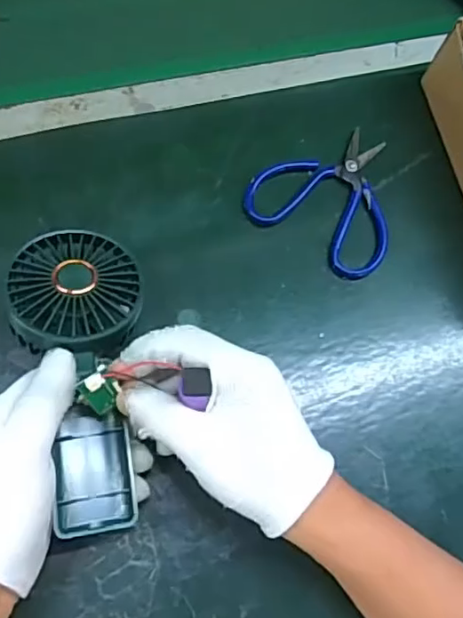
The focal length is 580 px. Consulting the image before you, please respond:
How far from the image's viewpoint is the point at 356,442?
15.68 inches

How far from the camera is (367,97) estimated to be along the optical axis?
47.7 cm

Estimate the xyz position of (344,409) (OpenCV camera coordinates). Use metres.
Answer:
(0.075, 0.066, 0.404)

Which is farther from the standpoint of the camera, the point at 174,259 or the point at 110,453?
the point at 174,259

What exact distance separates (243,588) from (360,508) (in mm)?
98

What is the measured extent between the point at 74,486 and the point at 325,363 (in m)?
0.184

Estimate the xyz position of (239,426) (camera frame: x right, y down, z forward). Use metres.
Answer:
(0.004, 0.062, 0.317)

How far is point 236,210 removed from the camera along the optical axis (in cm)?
43.8

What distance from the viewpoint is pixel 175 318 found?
1.333 ft

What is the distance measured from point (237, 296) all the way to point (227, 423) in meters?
0.125

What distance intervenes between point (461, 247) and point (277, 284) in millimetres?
150

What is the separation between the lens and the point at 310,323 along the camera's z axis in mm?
419

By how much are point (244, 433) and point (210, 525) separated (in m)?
0.092

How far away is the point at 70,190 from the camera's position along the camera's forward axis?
1.397 ft

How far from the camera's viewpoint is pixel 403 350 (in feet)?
1.382

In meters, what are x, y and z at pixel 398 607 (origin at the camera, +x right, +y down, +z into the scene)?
(0.084, 0.151, 0.318)

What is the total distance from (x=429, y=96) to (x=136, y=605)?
0.428 metres

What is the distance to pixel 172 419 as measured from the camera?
1.051 ft

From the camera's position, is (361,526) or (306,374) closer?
(361,526)

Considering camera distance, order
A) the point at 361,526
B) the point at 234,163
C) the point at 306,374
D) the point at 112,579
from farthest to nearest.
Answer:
the point at 234,163 > the point at 306,374 > the point at 112,579 > the point at 361,526

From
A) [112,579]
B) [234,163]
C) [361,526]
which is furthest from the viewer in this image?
[234,163]

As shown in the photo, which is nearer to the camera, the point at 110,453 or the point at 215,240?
the point at 110,453

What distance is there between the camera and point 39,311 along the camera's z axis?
345 mm
